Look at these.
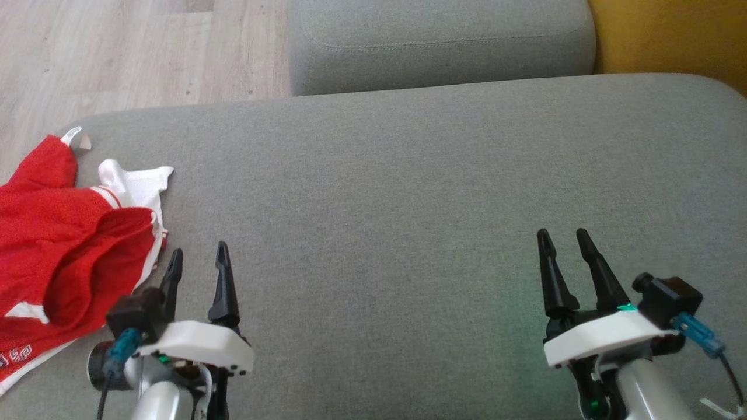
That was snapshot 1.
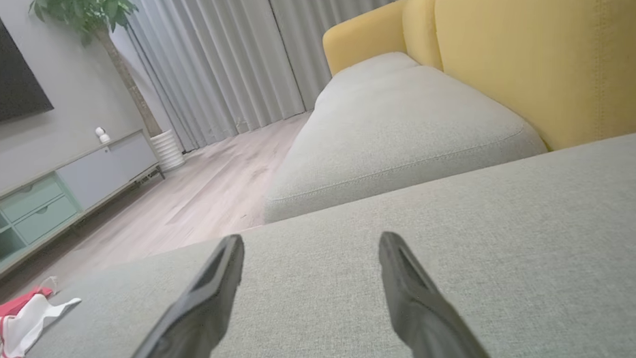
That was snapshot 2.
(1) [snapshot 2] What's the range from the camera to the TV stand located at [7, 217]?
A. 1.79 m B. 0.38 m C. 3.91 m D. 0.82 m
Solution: A
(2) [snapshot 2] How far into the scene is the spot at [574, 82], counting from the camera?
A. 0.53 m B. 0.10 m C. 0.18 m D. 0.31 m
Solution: A
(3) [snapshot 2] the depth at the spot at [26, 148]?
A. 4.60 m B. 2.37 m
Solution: B
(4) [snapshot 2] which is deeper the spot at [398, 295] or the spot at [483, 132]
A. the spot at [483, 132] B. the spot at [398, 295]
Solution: A
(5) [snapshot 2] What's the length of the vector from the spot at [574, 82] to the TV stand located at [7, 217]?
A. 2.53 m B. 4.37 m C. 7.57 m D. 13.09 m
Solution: A
